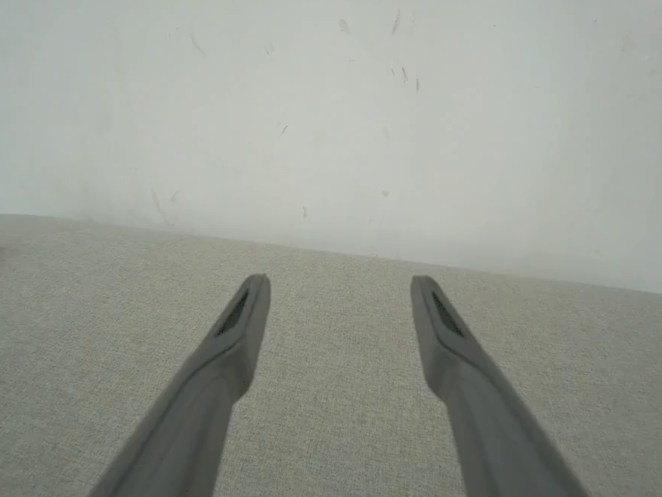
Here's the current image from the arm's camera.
Depth of the surface at column 98, row 364 from the viewer, in mm?
Answer: 295 millimetres
So how much further back is the surface at column 499, row 271 than the surface at column 170, row 272, then, in mm?
Answer: 149 millimetres
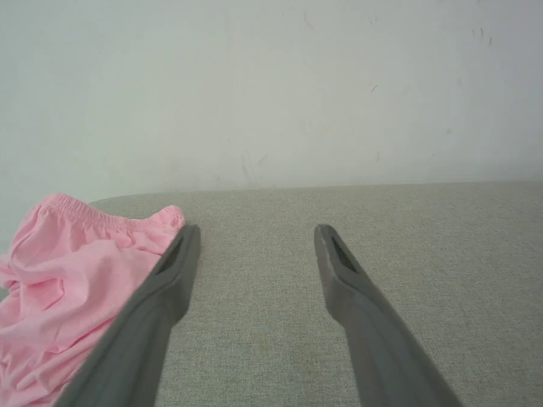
Depth of the surface at column 319, row 170 from the viewer, in mm?
Answer: 587 millimetres
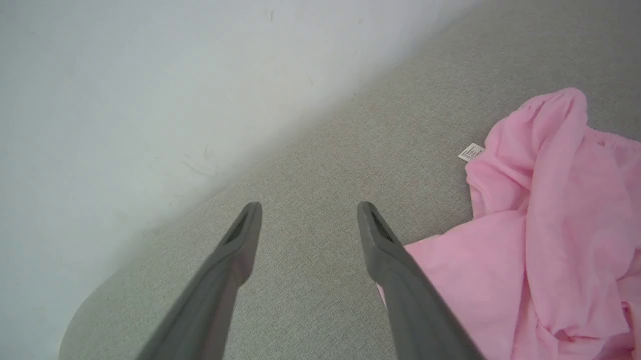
Depth of the surface at column 557, row 241 from the viewer, in mm?
Answer: 181 millimetres
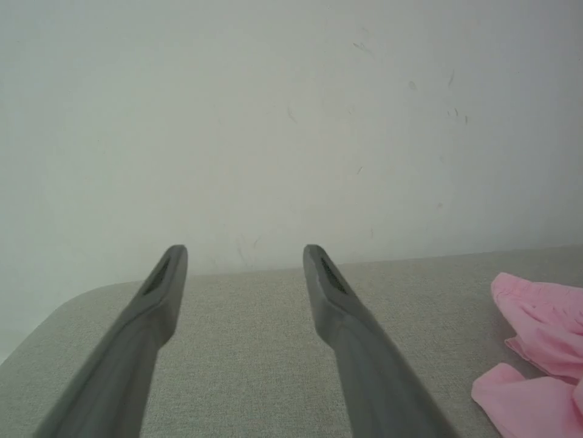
Depth of the surface at column 209, row 272 from the viewer, in mm?
Answer: 615 millimetres
